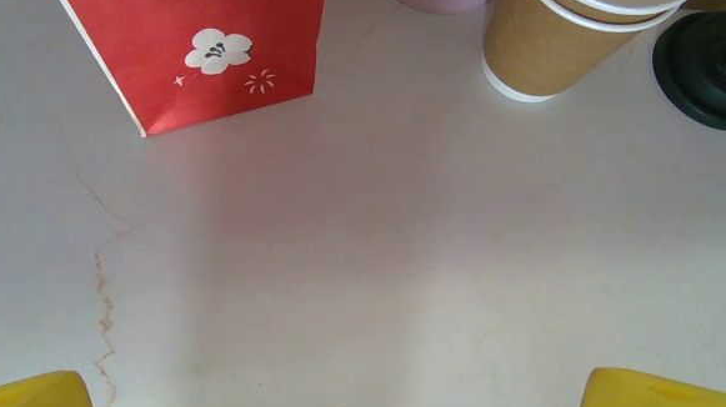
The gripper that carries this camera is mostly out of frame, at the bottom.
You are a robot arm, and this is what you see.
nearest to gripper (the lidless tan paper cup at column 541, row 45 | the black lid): the lidless tan paper cup
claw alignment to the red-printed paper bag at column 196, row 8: left: 60 mm, then up: 60 mm
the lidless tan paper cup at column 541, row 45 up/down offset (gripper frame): up: 39 mm
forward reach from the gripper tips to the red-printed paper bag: 163 mm
